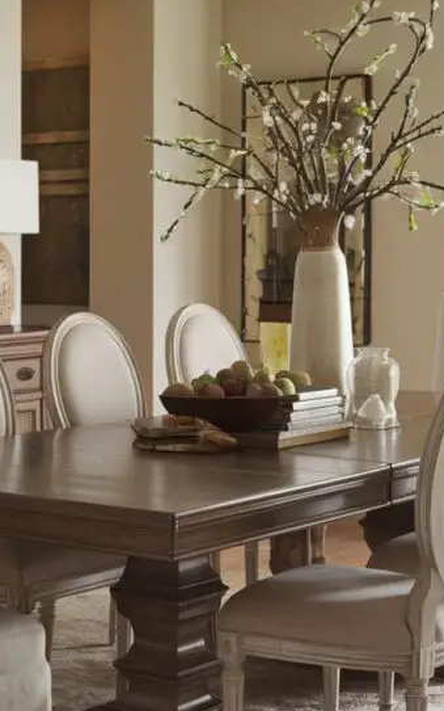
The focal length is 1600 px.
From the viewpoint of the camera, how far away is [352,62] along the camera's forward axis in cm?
769

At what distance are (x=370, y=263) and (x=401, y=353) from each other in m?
0.46

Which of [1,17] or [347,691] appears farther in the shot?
[1,17]

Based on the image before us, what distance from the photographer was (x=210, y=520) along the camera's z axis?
2.98 m

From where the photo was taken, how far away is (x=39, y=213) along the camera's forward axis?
26.7 feet

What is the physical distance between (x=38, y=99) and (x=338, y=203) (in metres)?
4.14

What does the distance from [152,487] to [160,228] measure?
15.0ft

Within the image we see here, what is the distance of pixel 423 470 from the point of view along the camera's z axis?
10.4 feet

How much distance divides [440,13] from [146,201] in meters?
1.64

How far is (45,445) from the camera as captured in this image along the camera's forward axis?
3.90m

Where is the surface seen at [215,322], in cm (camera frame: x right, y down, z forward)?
(-2, -11, 506)

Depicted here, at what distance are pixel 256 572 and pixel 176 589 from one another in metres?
1.29

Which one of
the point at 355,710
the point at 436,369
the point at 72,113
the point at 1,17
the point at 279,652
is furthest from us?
the point at 72,113

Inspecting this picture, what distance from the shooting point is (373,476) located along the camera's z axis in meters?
3.46

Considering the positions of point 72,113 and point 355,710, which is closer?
point 355,710

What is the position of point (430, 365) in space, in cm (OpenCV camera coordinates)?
(99, 5, 764)

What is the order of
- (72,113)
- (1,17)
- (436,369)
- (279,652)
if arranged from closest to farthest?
(279,652) < (436,369) < (1,17) < (72,113)

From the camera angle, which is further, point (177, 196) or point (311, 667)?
point (177, 196)

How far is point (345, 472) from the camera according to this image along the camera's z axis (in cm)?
340

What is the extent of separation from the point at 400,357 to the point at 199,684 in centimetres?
420

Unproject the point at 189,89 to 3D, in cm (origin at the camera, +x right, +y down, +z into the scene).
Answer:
(-16, -131, 784)

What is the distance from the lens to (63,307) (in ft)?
26.6

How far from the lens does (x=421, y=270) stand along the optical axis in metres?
7.59
